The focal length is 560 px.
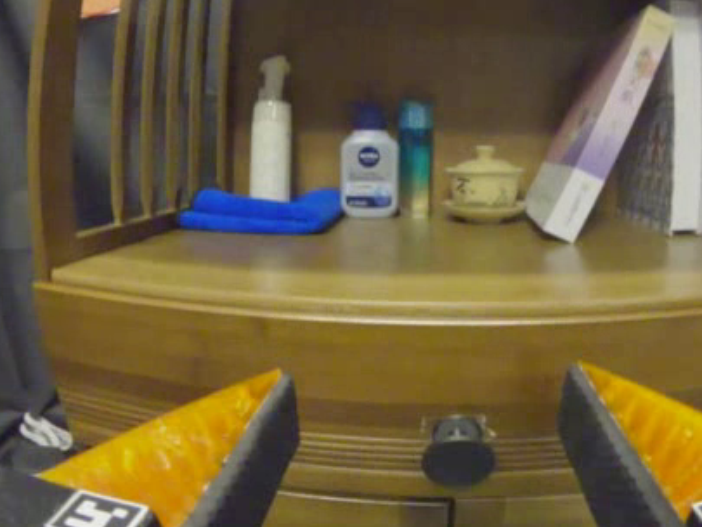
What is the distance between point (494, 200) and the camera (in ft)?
2.009

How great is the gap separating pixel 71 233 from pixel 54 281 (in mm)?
50

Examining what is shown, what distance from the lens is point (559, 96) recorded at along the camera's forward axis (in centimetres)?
68.3

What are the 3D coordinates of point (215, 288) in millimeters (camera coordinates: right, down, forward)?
(-82, 20, 335)

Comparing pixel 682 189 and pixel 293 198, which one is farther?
pixel 293 198

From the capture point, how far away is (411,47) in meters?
0.693

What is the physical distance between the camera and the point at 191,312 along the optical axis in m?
0.315

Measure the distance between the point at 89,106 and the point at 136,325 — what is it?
1065 millimetres

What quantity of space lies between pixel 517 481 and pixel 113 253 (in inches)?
13.40

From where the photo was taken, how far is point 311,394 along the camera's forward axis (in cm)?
31.7

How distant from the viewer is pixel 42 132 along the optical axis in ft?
1.062

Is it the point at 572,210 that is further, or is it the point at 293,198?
the point at 293,198

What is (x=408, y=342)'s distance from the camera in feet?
0.985

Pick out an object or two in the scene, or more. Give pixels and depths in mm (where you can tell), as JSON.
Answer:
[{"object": "white pump bottle", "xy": [271, 132], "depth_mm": 645}, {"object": "small white bottle", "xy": [370, 167], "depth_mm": 646}, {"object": "countertop", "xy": [451, 262], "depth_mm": 410}, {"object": "lidded cup", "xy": [484, 184], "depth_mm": 610}, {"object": "folded blue cloth", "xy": [260, 212], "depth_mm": 573}, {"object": "dark round knob", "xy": [458, 455]}]

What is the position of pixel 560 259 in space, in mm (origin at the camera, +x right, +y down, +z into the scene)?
(159, 0, 407)

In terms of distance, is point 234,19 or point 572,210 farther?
point 234,19

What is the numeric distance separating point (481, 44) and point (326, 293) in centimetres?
53.2

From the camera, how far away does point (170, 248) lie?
17.47 inches
